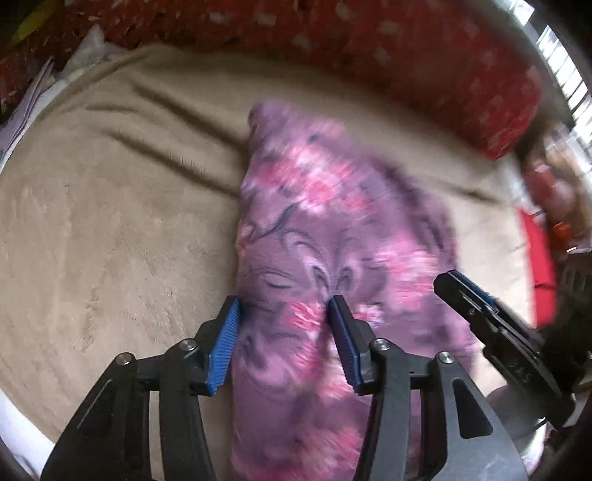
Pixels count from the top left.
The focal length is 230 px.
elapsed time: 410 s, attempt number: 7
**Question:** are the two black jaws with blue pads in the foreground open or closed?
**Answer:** they're open, with a clear gap between them.

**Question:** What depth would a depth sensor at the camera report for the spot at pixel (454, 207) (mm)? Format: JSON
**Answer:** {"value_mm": 242}

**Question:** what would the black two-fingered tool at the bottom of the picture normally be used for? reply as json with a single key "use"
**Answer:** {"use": "gripping and picking up objects"}

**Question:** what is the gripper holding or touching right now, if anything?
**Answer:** it doesn't look like it's gripping anything, though its fingers are right over the purple floral fabric.

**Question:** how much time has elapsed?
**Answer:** 410 s

